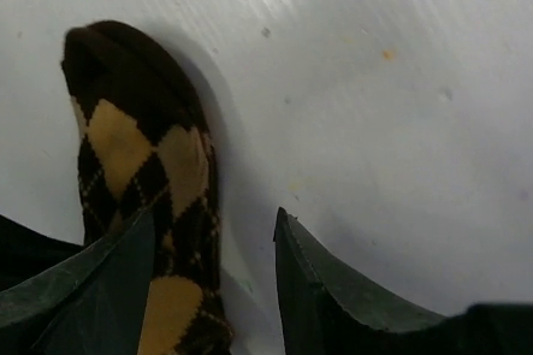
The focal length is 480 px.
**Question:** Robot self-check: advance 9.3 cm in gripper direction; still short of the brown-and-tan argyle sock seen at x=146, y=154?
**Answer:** No

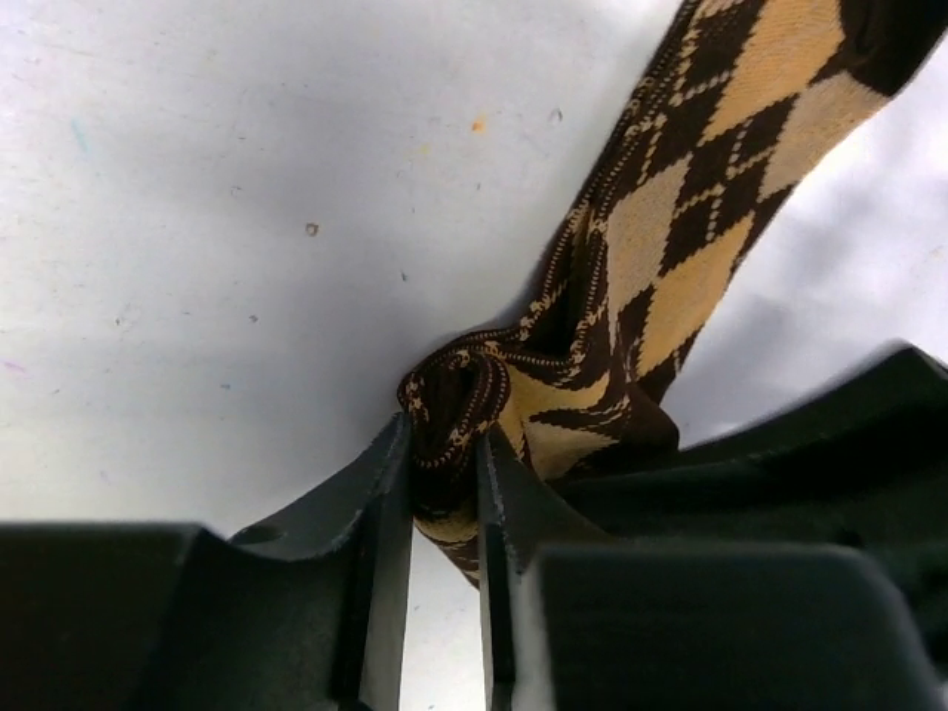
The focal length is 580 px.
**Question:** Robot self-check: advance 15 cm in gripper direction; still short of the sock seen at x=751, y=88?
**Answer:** No

